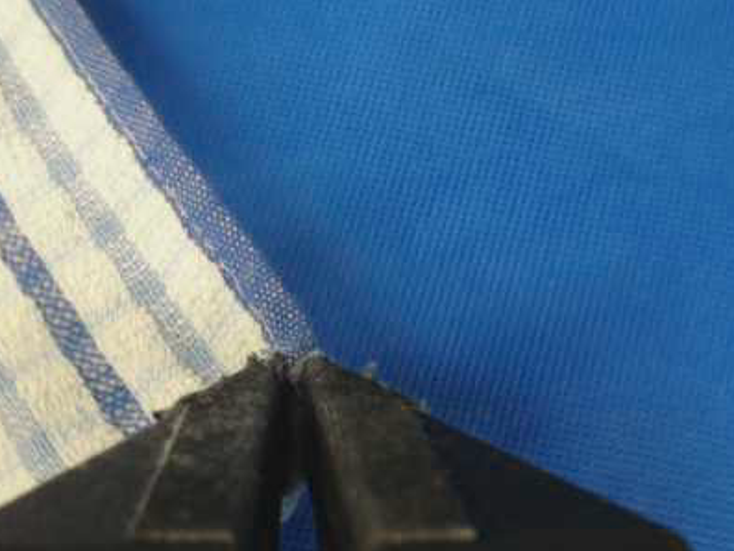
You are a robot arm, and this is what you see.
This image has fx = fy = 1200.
Answer this for the image: the spot at pixel (x=707, y=244) closer to the camera than the spot at pixel (x=139, y=389)?
=> Nope.
Please determine how far apart the spot at pixel (x=307, y=159) and the spot at pixel (x=612, y=387) are. Answer in a sentence.
=> The distance separating the spot at pixel (x=307, y=159) and the spot at pixel (x=612, y=387) is roughly 2.5 inches.
distance camera the spot at pixel (x=555, y=378)
Answer in a sentence.
=> In camera coordinates, the spot at pixel (x=555, y=378) has a depth of 7.8 inches.
i need the depth for the spot at pixel (x=612, y=387)
Answer in a sentence.
=> From where the picture was taken, the spot at pixel (x=612, y=387) is about 7.8 inches away.
Tell me which of the spot at pixel (x=95, y=381) and the spot at pixel (x=307, y=159) sits nearer to the lens. Answer in a sentence.
=> Between the spot at pixel (x=95, y=381) and the spot at pixel (x=307, y=159), the one closer to the camera is the spot at pixel (x=95, y=381).
Straight-line distance, the spot at pixel (x=707, y=244) to the spot at pixel (x=95, y=381)? Answer in a sentence.
=> As the crow flies, the spot at pixel (x=707, y=244) to the spot at pixel (x=95, y=381) is 4.2 inches.
